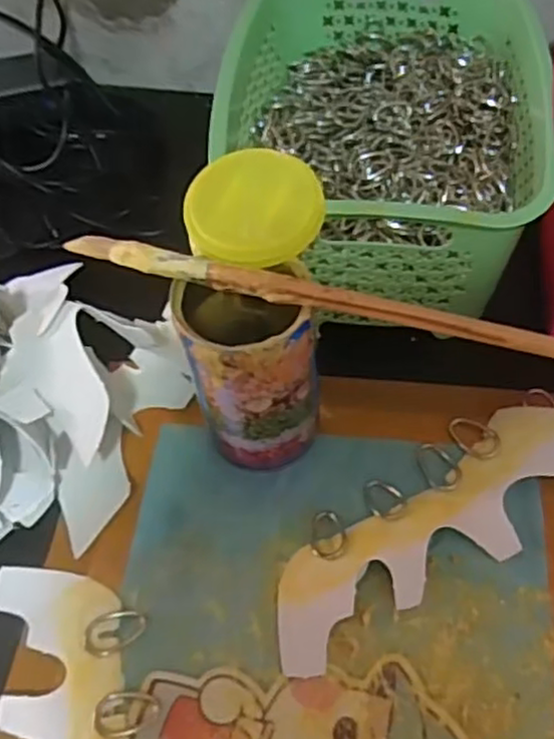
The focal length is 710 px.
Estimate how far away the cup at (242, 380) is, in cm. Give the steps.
Edge pixels: (174, 281), (300, 455)
Physical size ≈ 11.4 cm
Size in pixels = √((300 - 174)² + (455 - 281)²) = 215 px
Depth = focal length · physical size / size in pixels = 710 · 11.4 / 215 = 37.6 cm
